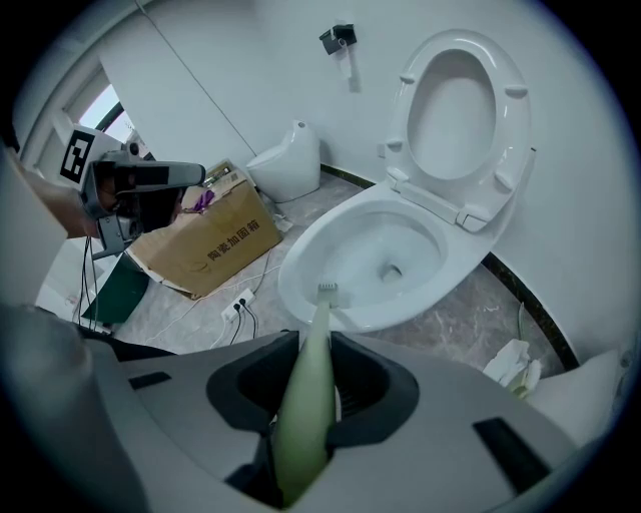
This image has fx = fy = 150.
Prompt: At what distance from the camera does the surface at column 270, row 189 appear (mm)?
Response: 1262

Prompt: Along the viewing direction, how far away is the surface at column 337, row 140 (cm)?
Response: 108.6

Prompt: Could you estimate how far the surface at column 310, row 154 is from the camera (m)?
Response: 1.077

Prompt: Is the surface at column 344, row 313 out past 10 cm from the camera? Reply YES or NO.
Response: YES

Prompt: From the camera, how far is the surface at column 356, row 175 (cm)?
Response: 116.7

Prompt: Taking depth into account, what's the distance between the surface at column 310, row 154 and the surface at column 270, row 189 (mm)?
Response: 465

